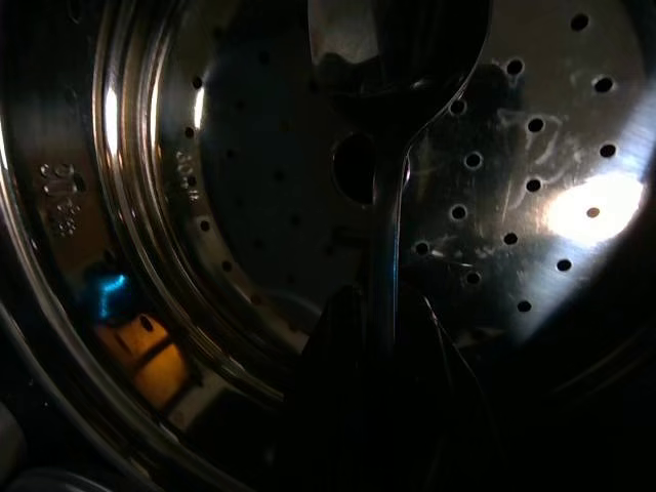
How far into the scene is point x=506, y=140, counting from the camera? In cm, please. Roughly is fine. 14
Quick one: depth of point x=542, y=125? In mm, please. 139
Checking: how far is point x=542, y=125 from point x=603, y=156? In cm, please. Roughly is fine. 2
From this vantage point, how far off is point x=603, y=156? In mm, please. 129
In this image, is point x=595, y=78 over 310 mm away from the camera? No.
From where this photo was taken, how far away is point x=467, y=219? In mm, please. 146
